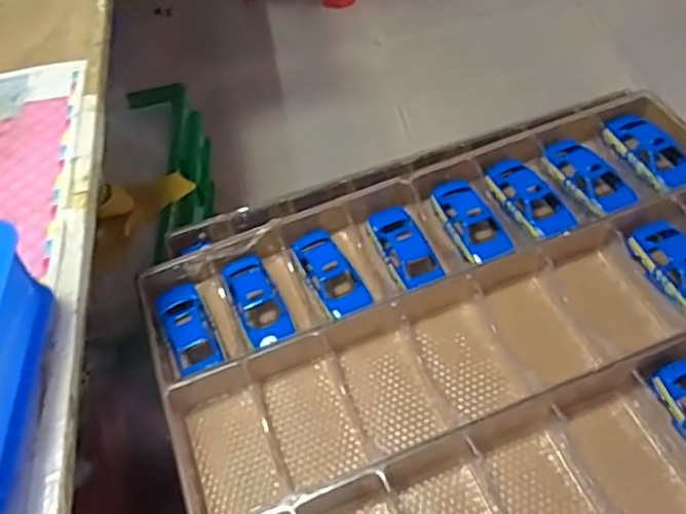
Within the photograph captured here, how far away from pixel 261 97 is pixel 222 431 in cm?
131.0

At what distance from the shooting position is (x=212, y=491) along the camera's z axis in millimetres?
616

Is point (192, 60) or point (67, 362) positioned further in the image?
point (192, 60)

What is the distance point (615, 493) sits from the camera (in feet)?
1.934

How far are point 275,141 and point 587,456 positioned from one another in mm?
1237

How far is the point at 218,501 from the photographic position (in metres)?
0.610

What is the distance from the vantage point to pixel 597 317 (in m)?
0.694

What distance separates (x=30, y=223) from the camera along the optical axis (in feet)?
1.896

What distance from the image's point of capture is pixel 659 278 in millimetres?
678

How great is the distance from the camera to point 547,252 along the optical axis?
2.249ft

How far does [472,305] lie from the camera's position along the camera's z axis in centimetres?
68.2

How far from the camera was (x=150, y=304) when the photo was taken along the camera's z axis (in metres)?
0.723

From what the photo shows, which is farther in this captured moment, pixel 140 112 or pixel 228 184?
pixel 228 184

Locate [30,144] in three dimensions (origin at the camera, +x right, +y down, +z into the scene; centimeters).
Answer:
(-30.1, -10.8, 64.4)

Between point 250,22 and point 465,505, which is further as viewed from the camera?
point 250,22

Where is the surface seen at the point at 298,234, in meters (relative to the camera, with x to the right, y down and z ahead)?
(-0.050, -0.024, 0.742)

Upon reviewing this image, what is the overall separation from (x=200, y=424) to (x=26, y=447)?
21.4cm

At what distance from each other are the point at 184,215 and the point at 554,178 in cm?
60.0

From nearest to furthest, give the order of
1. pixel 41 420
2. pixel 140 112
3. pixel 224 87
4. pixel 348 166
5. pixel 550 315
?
pixel 41 420
pixel 550 315
pixel 140 112
pixel 348 166
pixel 224 87

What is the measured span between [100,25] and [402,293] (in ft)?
1.521

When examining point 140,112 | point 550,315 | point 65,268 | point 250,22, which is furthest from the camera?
point 250,22

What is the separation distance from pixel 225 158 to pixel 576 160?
105.3 centimetres

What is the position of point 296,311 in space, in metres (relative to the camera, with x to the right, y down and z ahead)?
(-0.050, 0.059, 0.719)
